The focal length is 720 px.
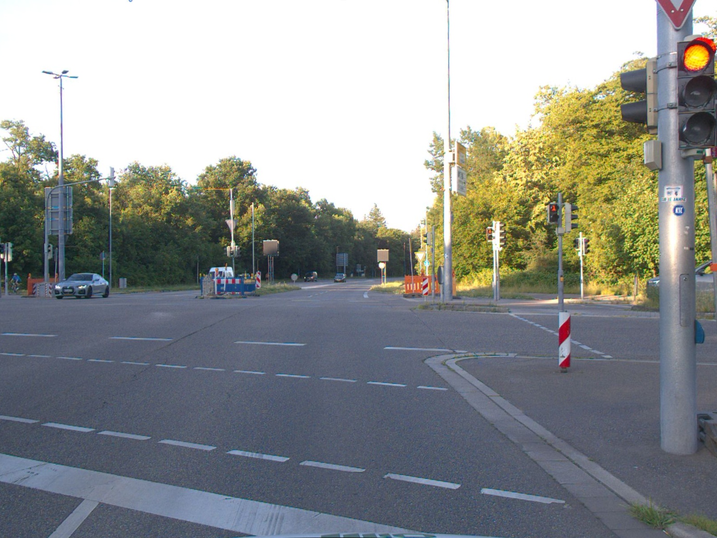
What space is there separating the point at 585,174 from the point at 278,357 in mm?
44954

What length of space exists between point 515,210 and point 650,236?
2001 cm

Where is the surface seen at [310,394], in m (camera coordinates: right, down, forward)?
(-0.57, 1.42, 8.60)

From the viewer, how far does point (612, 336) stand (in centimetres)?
1466

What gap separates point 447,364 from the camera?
36.7ft

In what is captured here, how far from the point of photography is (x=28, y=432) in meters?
6.56

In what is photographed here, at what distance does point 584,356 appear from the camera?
11953 mm

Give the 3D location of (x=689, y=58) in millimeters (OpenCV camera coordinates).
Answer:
(2594, -1574, 5725)

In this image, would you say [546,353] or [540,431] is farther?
[546,353]

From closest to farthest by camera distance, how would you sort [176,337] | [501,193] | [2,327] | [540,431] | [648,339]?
[540,431] < [648,339] < [176,337] < [2,327] < [501,193]

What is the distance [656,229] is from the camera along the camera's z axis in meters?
41.5

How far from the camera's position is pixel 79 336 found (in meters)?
15.8

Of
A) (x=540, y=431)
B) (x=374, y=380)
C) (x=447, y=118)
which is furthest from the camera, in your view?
(x=447, y=118)

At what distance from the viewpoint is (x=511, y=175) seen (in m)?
68.0

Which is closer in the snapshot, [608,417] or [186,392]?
[608,417]

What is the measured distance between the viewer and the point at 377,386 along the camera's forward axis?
9092 millimetres

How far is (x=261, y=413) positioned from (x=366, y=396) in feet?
4.92

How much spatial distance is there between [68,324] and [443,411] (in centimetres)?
1445

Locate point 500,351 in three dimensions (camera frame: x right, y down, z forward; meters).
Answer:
(2.46, 1.37, 12.61)

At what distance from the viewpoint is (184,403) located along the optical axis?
800cm

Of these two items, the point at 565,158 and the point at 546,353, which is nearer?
the point at 546,353

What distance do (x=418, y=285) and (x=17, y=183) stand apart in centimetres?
5594

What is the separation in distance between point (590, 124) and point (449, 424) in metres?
49.3
